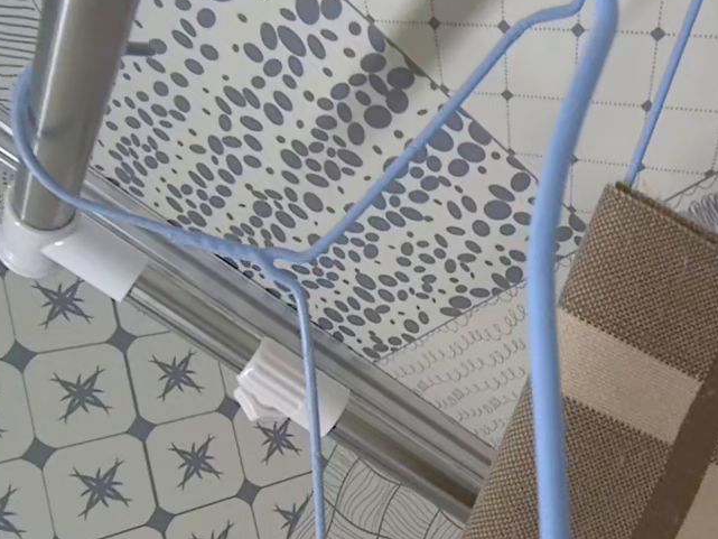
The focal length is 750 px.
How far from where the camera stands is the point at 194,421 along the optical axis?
784 mm

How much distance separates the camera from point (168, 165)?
72.9cm

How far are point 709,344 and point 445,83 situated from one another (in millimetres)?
242

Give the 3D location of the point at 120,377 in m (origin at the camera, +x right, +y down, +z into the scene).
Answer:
(-0.210, 0.099, 0.772)

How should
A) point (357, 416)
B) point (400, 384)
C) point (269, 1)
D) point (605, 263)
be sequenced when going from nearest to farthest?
1. point (605, 263)
2. point (357, 416)
3. point (269, 1)
4. point (400, 384)

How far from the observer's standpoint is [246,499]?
2.554ft

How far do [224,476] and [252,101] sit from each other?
0.355 m

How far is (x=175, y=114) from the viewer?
66.4 centimetres

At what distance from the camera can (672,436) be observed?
31.8 cm

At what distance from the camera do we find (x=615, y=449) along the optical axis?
31.6 centimetres

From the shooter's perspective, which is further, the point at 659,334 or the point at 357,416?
the point at 357,416

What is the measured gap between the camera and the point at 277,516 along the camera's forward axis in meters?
0.783

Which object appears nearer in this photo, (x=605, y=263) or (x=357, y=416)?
(x=605, y=263)

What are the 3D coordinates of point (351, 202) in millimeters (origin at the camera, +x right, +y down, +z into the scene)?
(1, -48, 638)

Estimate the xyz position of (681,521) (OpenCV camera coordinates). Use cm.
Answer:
(15.2, 11.1, 32.3)

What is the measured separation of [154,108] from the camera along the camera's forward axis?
67.0 cm

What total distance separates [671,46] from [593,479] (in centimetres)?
21.5

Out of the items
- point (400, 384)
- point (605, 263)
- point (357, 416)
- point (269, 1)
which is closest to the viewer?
point (605, 263)

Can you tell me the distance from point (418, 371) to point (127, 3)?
60.9 centimetres

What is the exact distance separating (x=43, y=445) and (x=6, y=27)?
31.5cm

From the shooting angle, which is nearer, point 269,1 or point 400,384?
point 269,1

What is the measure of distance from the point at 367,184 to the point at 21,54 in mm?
298

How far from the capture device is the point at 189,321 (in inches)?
15.35
